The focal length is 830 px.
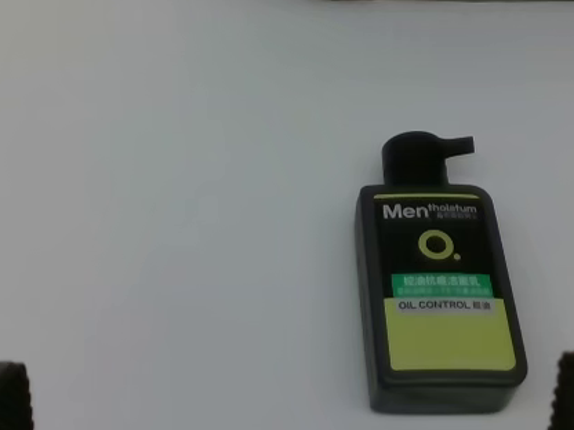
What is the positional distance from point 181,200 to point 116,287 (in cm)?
6.0

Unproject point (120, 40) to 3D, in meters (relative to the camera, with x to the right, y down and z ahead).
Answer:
(-0.103, -0.109, 0.516)

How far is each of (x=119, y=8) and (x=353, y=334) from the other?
0.264 meters

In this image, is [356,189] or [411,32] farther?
[411,32]

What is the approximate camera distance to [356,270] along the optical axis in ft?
1.411

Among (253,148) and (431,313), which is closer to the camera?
(431,313)

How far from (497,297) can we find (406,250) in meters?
0.045

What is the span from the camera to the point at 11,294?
419 mm

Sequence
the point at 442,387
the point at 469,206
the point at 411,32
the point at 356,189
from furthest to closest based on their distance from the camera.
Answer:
the point at 411,32, the point at 356,189, the point at 469,206, the point at 442,387

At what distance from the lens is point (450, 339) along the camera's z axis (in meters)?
0.370

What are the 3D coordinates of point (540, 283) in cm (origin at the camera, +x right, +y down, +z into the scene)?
(12.7, 3.4, 42.9)

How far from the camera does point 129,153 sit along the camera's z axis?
0.468m

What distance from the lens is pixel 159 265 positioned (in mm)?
430

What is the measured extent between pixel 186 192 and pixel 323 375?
0.126m

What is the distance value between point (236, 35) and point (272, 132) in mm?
81

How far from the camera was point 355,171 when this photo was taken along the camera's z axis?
46.4 centimetres

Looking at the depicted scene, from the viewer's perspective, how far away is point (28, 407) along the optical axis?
0.122 m

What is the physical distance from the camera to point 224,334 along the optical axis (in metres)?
0.409

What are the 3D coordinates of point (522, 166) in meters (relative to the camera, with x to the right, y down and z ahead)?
(0.130, -0.027, 0.468)

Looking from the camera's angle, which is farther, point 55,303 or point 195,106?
point 195,106

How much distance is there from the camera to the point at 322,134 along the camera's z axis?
0.478 meters

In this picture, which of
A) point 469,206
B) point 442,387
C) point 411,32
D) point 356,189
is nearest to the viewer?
point 442,387

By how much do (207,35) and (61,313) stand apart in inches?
7.96
